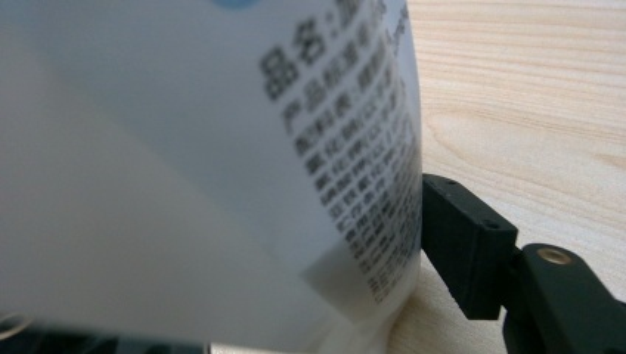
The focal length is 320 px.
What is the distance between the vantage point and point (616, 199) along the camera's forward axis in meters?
0.118

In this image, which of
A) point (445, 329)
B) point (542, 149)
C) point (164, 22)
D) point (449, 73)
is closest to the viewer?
point (164, 22)

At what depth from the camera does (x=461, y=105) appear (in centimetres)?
16.0

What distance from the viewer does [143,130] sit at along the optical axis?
38 mm

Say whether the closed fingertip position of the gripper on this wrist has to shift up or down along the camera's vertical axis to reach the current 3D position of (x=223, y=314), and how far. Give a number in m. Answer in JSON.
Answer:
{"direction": "down", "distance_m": 0.017}

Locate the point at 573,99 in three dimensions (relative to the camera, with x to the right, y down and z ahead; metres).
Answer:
(0.120, -0.035, 0.146)

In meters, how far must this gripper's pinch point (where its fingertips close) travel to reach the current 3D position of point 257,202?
0.065

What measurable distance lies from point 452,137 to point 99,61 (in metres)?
0.147

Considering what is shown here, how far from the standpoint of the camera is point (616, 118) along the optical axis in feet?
0.443

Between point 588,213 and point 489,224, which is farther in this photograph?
point 588,213

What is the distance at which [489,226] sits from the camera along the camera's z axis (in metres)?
0.074

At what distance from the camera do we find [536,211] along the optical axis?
0.122 metres

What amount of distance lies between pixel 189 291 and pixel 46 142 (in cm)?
2.8

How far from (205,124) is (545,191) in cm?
13.6

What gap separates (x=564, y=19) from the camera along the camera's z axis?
0.574 feet

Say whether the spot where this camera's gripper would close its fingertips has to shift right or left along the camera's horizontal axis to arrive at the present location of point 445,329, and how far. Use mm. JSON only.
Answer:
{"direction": "right", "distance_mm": 36}

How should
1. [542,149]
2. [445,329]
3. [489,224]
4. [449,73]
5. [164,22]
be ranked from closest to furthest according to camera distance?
[164,22]
[489,224]
[445,329]
[542,149]
[449,73]

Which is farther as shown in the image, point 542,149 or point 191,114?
point 542,149

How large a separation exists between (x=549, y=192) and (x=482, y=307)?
2.93 inches

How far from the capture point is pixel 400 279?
0.088m

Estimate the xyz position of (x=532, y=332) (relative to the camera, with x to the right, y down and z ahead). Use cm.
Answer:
(4.4, 3.2, 6.4)

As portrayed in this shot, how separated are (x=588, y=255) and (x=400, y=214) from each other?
0.083 meters

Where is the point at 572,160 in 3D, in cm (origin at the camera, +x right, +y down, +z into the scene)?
(10.6, -0.7, 13.0)

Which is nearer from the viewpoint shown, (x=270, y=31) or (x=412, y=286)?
(x=270, y=31)

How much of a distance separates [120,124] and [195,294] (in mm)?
29

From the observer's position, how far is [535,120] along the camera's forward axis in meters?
0.145

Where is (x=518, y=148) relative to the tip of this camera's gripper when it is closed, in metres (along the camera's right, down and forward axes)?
(0.081, -0.019, 0.027)
